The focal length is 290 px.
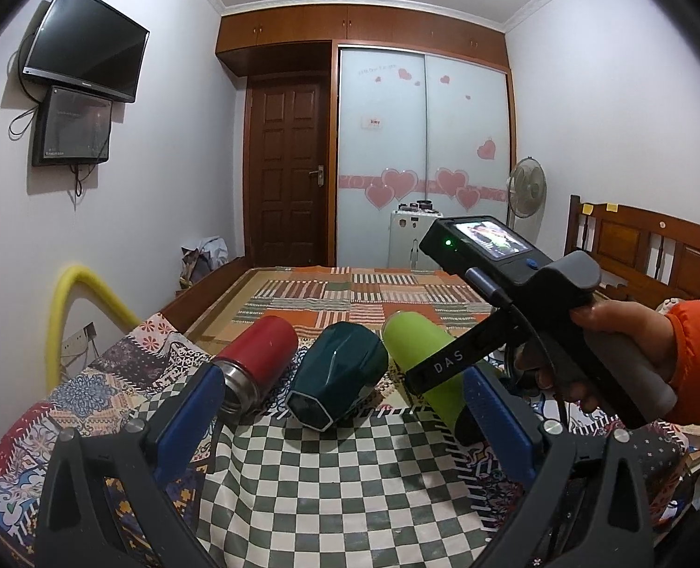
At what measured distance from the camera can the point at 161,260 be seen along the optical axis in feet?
4.746

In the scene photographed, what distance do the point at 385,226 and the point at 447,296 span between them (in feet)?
4.022

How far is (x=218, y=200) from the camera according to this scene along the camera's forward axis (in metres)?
2.288

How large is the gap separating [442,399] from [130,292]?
1513 mm

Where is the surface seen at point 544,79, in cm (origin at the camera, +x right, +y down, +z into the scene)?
(144.6, -150.0, 131.5)

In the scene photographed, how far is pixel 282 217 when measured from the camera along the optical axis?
274.7 cm

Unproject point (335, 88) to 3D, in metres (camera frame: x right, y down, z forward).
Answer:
(-0.103, -1.486, 1.798)

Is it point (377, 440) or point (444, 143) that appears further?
point (444, 143)

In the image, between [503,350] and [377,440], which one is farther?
[503,350]

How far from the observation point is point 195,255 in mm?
1680

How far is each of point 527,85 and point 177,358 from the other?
272.7cm

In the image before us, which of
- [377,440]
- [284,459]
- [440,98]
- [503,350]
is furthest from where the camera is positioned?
[440,98]

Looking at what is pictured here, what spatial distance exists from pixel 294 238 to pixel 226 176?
3.029 feet

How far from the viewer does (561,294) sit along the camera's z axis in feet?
0.386

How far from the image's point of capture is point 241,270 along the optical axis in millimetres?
1267

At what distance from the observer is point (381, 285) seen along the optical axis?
1.190m

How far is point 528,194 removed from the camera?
158.3cm

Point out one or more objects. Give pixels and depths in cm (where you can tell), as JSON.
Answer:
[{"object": "dark green faceted cup", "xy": [337, 375], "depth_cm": 21.2}, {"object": "red steel flask", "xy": [258, 362], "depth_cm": 23.7}, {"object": "yellow tube", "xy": [56, 312]}, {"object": "checkered cloth", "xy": [343, 485], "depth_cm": 16.5}]
